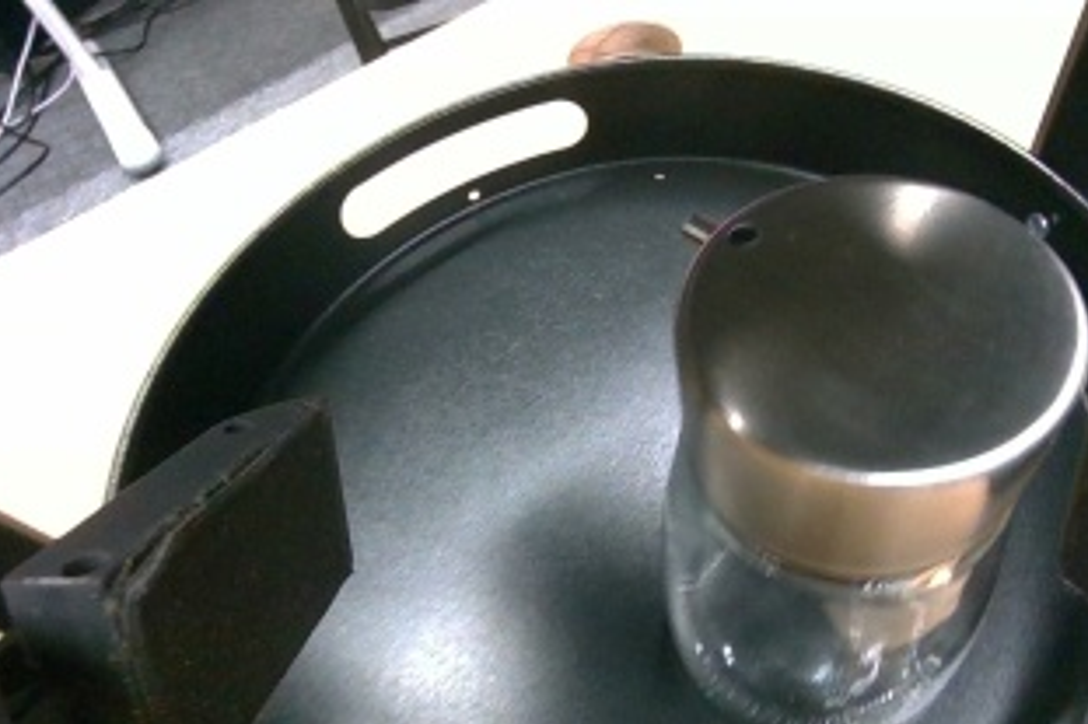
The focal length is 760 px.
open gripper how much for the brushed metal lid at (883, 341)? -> Around 0.048 metres
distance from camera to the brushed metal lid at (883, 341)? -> Around 0.095 metres
